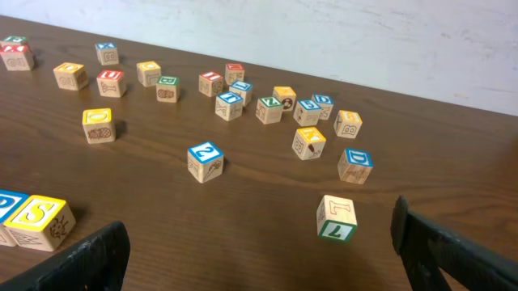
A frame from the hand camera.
The yellow-faced cube at [310, 140] — how wide is it in reality? Give it in meters.
0.040 metres.
what depth is the pale-sided cube at [204, 153] at
Give it in meters.
0.286 metres.
What's the z-distance of the yellow-faced cube at [310, 140] from the camera? Give it in meters.
0.336 metres.
